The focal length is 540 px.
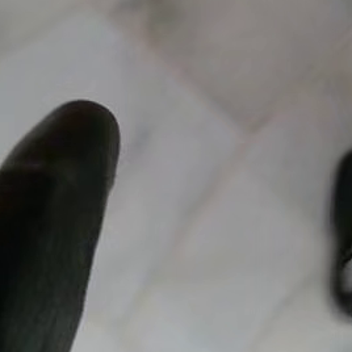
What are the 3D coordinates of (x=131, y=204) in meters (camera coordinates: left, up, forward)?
(0.051, -0.032, 0.652)

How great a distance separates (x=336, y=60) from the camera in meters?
0.59

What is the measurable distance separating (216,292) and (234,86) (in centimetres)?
24.2

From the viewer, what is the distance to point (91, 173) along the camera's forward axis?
0.288 ft

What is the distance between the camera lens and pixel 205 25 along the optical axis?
0.61m

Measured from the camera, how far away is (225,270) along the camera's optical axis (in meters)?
0.63

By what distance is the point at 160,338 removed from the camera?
65.9cm

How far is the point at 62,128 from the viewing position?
0.09m

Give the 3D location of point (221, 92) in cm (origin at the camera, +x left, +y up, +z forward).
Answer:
(-5.3, 9.8, 61.7)

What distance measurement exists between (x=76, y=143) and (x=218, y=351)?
1.956ft

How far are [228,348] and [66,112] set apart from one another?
586 mm

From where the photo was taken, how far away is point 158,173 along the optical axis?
64.2cm

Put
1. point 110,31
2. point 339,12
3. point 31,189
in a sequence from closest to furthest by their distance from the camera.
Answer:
point 31,189
point 339,12
point 110,31

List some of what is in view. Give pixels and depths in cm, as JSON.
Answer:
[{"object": "marble floor", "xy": [218, 4], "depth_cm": 61.0}]

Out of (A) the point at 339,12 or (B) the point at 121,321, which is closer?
(A) the point at 339,12

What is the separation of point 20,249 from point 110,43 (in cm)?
60.2

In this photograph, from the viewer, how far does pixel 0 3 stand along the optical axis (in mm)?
668

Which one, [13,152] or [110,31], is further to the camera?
[110,31]
